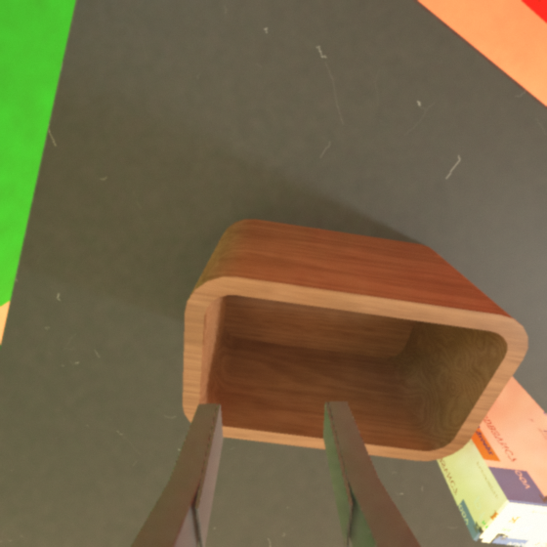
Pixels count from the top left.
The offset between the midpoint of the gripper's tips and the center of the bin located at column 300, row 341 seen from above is 3 centimeters.
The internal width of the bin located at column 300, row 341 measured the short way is 8 centimeters.
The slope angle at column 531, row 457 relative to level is 90°.
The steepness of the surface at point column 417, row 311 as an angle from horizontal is 0°.
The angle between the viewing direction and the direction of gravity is 26°.
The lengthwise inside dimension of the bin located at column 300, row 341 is 13 centimeters.
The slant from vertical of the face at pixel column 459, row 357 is 0°.
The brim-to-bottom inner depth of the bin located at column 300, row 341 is 7 centimeters.
